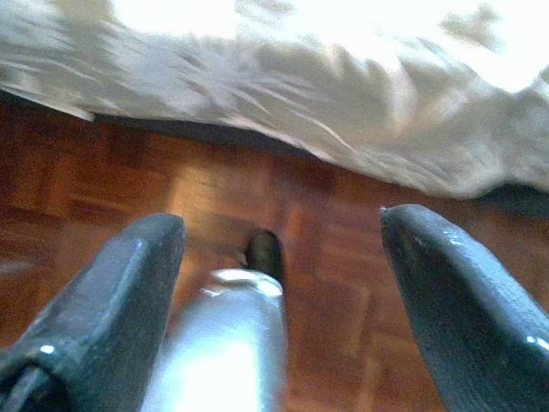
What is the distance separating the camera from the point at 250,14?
24.0cm

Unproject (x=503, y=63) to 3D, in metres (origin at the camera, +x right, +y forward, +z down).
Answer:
(0.151, 0.231, -0.091)

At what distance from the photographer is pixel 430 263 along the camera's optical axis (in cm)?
7.5

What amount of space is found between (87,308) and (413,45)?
9.63 inches

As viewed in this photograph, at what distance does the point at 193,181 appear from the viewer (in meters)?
0.661

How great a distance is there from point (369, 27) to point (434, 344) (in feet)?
0.704

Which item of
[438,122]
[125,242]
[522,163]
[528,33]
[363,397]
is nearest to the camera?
[125,242]

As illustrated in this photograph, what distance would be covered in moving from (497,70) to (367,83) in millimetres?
86

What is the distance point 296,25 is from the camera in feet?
0.786

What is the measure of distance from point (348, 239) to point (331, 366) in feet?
0.786

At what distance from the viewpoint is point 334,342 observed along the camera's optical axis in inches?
25.53

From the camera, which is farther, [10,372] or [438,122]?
[438,122]

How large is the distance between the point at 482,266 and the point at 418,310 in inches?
0.93

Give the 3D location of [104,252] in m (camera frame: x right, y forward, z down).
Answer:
(-0.035, 0.071, 0.011)

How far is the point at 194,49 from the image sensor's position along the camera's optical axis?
0.922 ft

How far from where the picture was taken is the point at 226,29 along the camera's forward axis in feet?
0.831

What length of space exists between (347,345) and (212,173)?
16.12 inches

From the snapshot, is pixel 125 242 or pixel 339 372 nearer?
pixel 125 242

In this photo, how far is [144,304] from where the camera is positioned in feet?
0.230

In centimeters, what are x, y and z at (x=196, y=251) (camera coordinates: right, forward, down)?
(-15.2, 65.6, 9.7)

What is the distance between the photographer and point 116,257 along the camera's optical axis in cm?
6.8

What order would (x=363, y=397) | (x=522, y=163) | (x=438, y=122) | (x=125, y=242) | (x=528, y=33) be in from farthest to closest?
1. (x=363, y=397)
2. (x=522, y=163)
3. (x=438, y=122)
4. (x=528, y=33)
5. (x=125, y=242)

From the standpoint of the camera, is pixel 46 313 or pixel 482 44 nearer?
pixel 46 313
